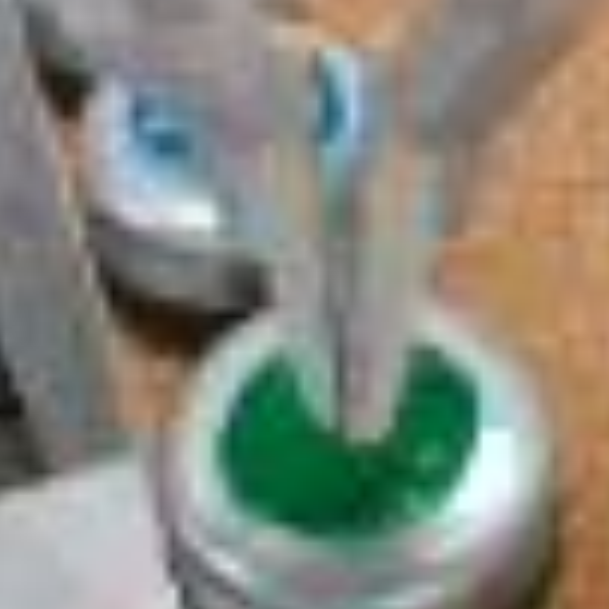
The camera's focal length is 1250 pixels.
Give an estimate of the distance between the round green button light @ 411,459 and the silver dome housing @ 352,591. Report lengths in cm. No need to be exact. My estimate is 2 centimeters.
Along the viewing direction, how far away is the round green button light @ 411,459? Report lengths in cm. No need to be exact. Roughly 20 centimeters from the viewpoint.
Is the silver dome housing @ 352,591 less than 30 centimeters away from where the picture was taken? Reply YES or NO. YES
